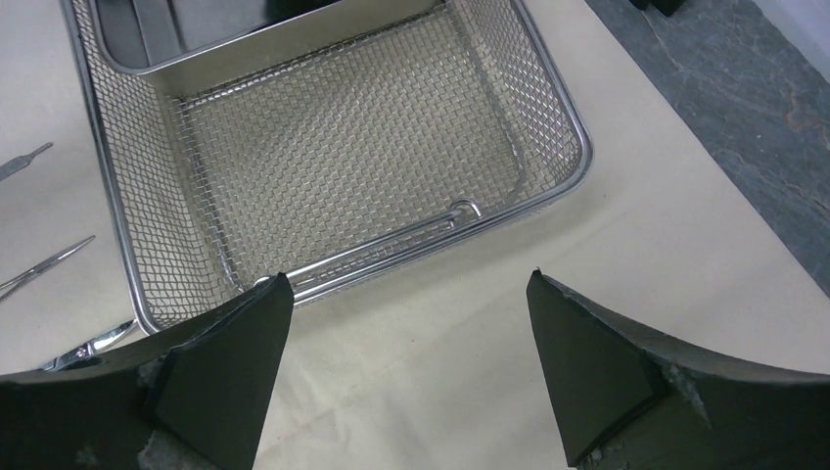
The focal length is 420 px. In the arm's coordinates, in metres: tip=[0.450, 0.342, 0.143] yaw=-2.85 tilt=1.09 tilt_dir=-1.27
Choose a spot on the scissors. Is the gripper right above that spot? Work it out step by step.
Scissors: pixel (26, 276)
Spot straight below the gripper: (415, 301)
Offset right in the picture: about -0.270 m
Offset up in the picture: about 0.017 m
Picture right, in the arm's axes = (cos(yaw), sin(yaw)) = (cos(-2.85), sin(-2.85)) = (-0.958, -0.287)
Picture up, in the arm's axes = (-sin(yaw), cos(yaw)) = (0.287, -0.958)
Move = offset right * picture right + offset up * picture up = -0.270 * (-0.958, -0.287) + 0.017 * (0.287, -0.958) = (0.264, 0.061) m
Target = tip + move = (0.450, 0.342) + (0.264, 0.061) = (0.714, 0.403) m
Length of the move = sqrt(0.264^2 + 0.061^2) = 0.271 m
Lined up (within 0.02 m)? 0.271 >= 0.02, so no
